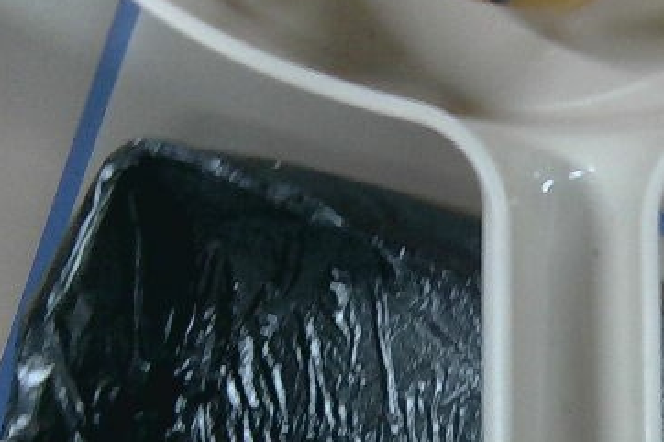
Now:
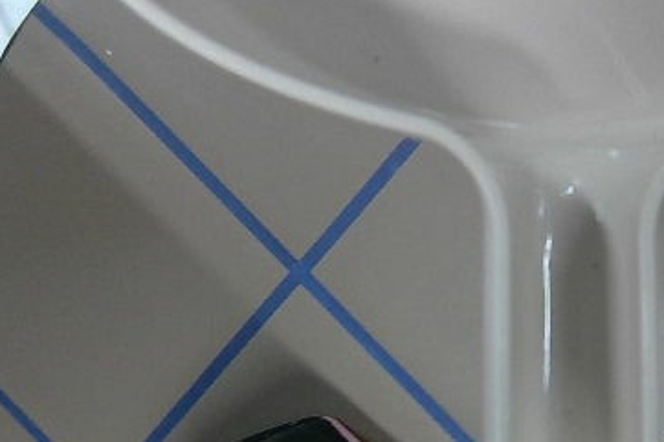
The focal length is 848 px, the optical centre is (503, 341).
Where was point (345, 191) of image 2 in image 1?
out of view
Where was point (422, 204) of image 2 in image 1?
out of view
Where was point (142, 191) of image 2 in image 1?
out of view
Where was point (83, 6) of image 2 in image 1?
out of view
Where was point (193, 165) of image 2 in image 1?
out of view
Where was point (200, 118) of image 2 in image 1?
out of view
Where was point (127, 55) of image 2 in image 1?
out of view
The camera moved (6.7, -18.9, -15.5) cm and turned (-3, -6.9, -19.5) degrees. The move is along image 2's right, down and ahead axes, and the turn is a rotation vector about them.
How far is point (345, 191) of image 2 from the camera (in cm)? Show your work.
In image 1: out of view, so can't triangulate
Estimated depth ~ 51.4 cm
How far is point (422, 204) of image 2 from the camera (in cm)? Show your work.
In image 1: out of view, so can't triangulate
Estimated depth ~ 50.4 cm
